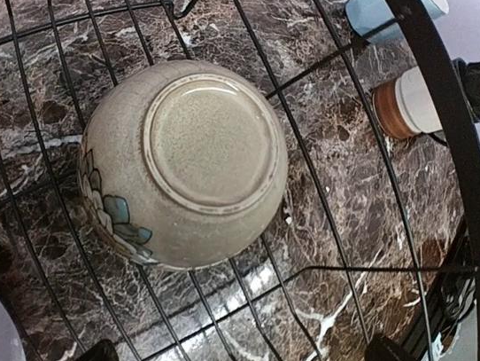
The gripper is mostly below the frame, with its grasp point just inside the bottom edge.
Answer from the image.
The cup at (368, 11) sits 14 inches from the gripper's fingertips.
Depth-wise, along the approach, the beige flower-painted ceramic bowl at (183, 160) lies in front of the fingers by 2 inches.
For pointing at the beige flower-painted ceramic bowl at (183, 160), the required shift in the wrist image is up.
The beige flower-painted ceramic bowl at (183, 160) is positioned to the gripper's left.
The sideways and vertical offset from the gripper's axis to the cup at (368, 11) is 6 inches to the right and 6 inches up.
